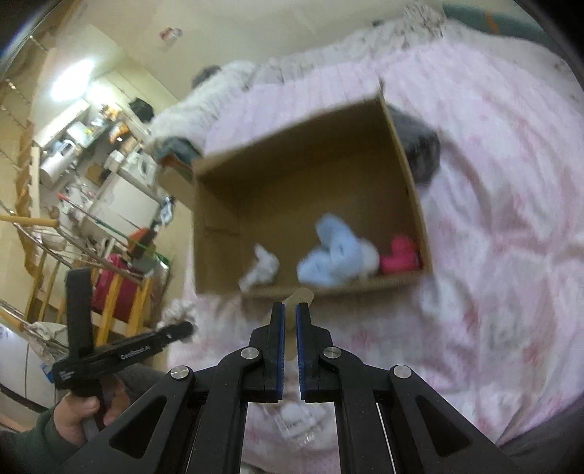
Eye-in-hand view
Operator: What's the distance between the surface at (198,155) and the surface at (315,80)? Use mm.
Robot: Just about 481 millimeters.
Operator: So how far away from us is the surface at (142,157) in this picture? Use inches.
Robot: I'd estimate 91.6 inches.
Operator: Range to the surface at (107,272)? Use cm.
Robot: 147.7 centimeters, roughly.
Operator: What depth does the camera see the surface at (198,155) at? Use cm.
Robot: 60.4 centimeters.
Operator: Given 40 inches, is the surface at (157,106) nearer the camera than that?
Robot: No
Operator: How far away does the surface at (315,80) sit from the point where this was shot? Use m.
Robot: I'd estimate 0.615 meters.
